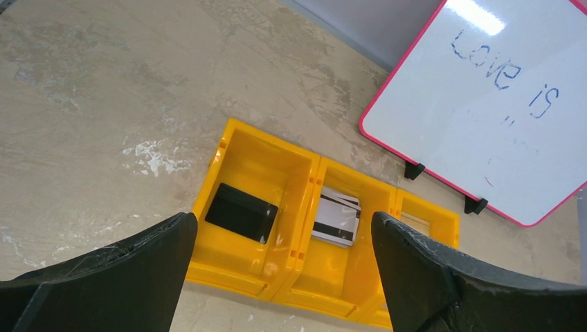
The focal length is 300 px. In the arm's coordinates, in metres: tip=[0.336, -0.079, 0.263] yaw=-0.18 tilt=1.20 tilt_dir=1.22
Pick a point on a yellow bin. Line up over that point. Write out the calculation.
Yellow bin: at (259, 164)
Going straight down, the gripper lands at: (209, 249)
Error right in the image ~ 0.055 m
Error up in the image ~ 0.113 m
Image right, in the arm's axes = (cos(yaw), sin(yaw)) = (cos(-0.18), sin(-0.18)) = (0.984, -0.179)
Image up, in the arm's axes = (-sin(yaw), cos(yaw)) = (0.179, 0.984)
Move = error right * image right + error up * image up = 0.055 * (0.984, -0.179) + 0.113 * (0.179, 0.984) = (0.074, 0.101) m
New position = tip + move = (0.336, -0.079) + (0.074, 0.101) = (0.410, 0.022) m
Length of the move = sqrt(0.074**2 + 0.101**2) = 0.125 m
Already lined up (within 0.02 m)? 0.125 >= 0.02, so no
